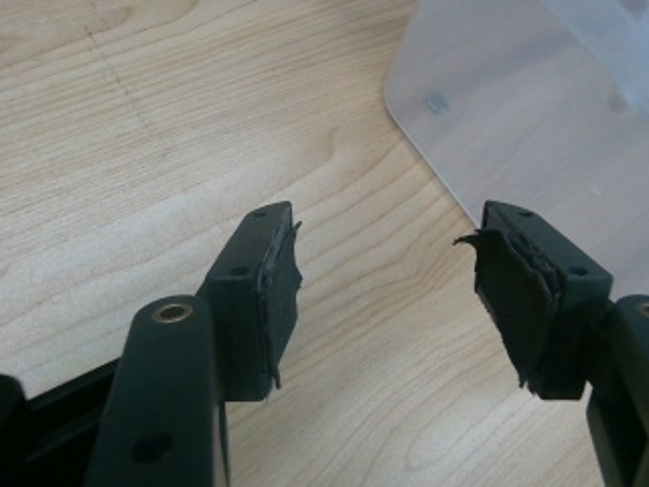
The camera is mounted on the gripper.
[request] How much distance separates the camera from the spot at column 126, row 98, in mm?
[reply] 188
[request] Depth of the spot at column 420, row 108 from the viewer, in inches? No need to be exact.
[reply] 7
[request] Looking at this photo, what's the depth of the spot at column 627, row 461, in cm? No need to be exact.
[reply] 6
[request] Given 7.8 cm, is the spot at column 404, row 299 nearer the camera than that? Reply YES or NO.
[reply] NO
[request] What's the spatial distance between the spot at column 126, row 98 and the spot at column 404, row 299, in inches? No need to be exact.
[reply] 6
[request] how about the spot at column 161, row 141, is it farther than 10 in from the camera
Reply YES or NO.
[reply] NO
